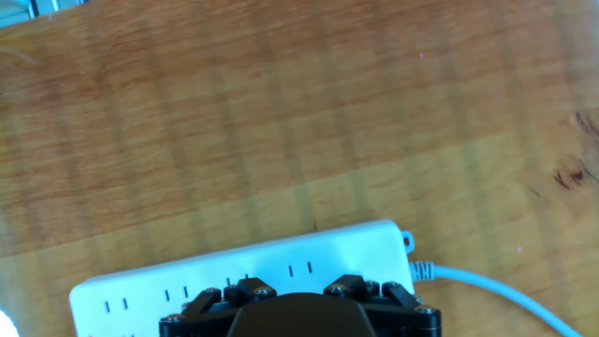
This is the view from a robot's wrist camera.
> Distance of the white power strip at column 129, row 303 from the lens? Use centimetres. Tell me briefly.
The camera is 28.0 centimetres from the white power strip at column 129, row 303.
